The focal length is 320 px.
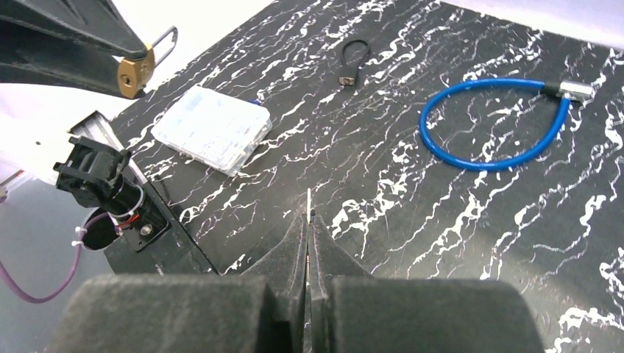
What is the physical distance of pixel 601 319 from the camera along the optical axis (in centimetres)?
34.0

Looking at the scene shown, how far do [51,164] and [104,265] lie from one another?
0.604 feet

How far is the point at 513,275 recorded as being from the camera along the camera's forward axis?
1.251ft

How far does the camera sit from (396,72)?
0.605 m

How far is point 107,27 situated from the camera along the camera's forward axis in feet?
0.646

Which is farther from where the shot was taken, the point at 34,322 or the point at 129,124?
the point at 129,124

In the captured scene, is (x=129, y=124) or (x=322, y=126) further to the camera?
(x=129, y=124)

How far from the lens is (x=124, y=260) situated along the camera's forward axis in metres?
0.514

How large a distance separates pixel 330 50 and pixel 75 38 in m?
0.561

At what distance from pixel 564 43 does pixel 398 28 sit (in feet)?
0.979

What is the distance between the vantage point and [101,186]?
0.456 meters

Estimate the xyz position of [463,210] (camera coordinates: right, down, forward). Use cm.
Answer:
(20.8, 4.2, 43.6)

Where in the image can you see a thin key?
(309, 204)

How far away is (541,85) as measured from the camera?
503mm

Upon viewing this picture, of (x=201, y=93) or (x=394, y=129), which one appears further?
(x=201, y=93)

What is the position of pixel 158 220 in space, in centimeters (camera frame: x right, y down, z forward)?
(-26.0, 7.0, 53.6)

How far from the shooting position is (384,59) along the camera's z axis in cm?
63.1

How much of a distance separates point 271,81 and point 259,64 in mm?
72
